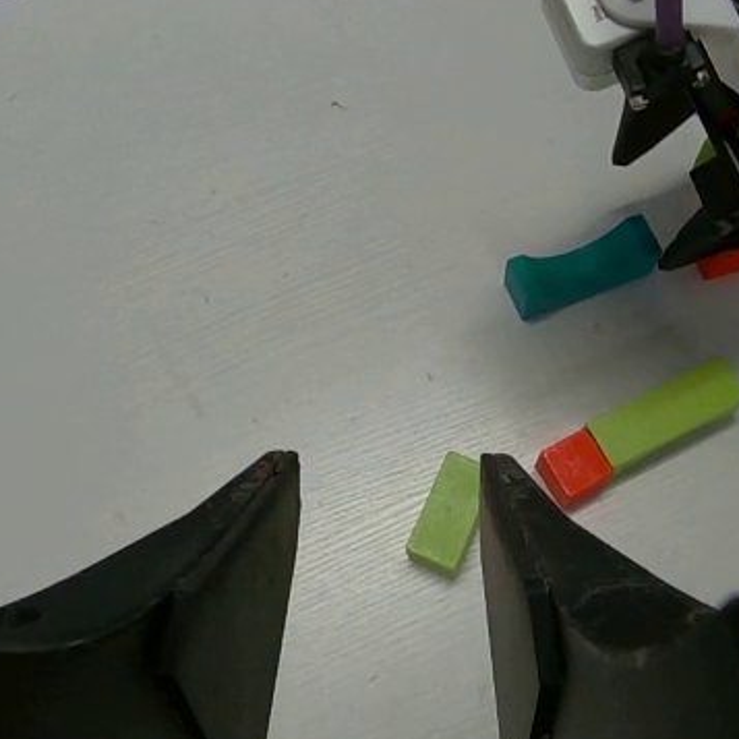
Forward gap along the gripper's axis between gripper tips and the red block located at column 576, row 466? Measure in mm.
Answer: About 123mm.
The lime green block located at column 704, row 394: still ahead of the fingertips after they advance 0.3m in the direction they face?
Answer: No
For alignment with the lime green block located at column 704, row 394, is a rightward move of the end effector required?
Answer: Yes
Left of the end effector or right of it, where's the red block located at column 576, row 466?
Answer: It's right for the red block located at column 576, row 466.
